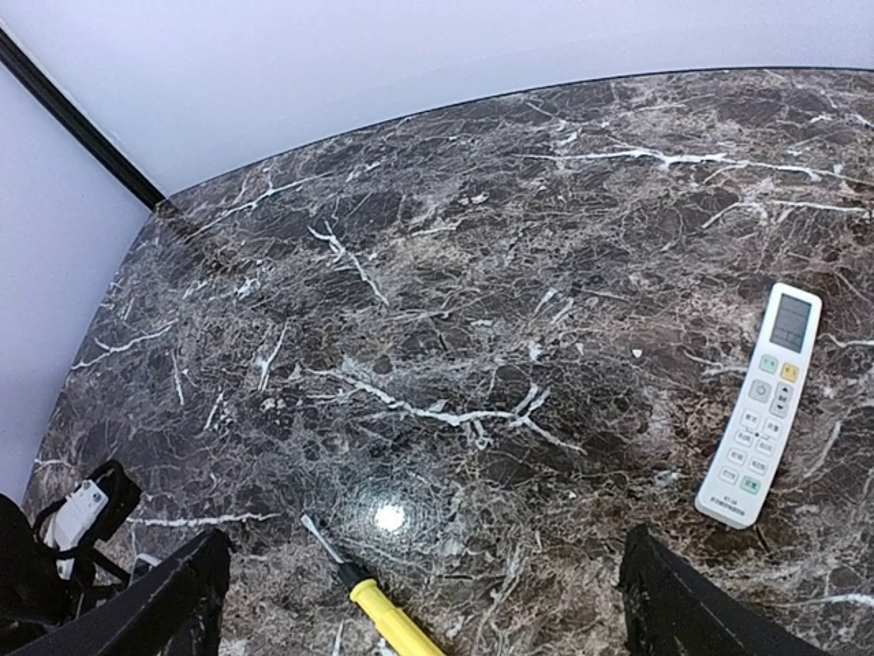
Suppose a robot drags the remote a little to the left. Relative to the image, is that away from the centre or toward the centre? Answer in JSON.
Answer:
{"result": "toward the centre"}
Within the frame, could more equal-width items be lined up side by side to the right of the remote than to its left? Answer in JSON.
Answer:
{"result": "no"}
